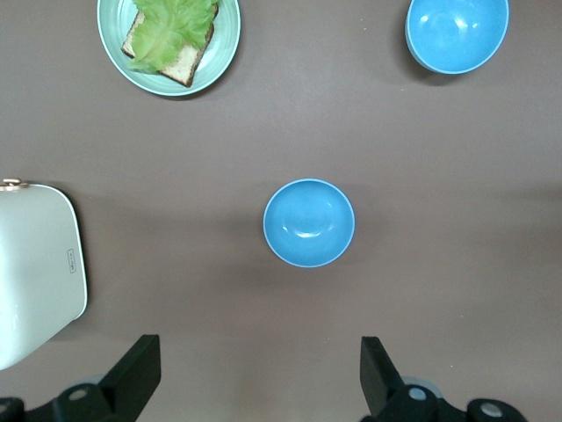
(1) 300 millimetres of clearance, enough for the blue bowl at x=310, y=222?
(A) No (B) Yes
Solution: (B) Yes
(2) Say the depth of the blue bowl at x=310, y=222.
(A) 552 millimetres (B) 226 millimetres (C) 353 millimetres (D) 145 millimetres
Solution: (A) 552 millimetres
